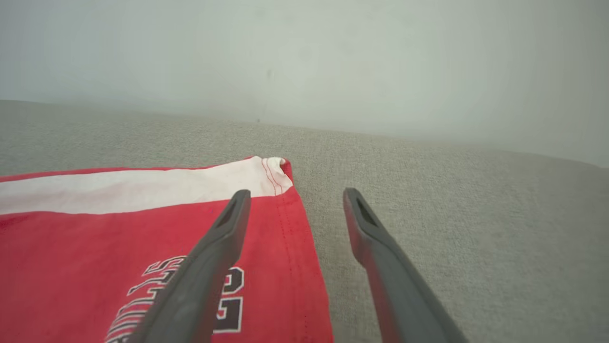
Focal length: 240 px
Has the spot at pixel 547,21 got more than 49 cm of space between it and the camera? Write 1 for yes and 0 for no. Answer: 0
